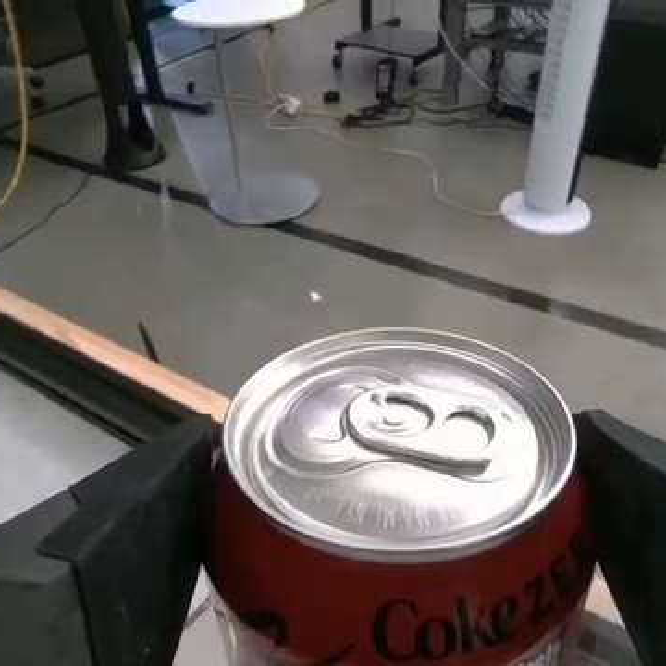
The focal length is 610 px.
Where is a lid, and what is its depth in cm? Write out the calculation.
Position in the image: (400, 435)
Endpoints: (224, 444), (574, 444)
Size in the image = 574 - 224 = 350 px
Real size ≈ 4.9 cm
Depth = focal length * real size / size in the image = 610 * 4.9 / 350 = 8.5 cm
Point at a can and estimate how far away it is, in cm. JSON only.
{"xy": [396, 555], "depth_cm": 7.0}
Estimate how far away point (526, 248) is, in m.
2.006
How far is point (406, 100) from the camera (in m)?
3.140
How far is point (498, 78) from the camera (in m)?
3.086
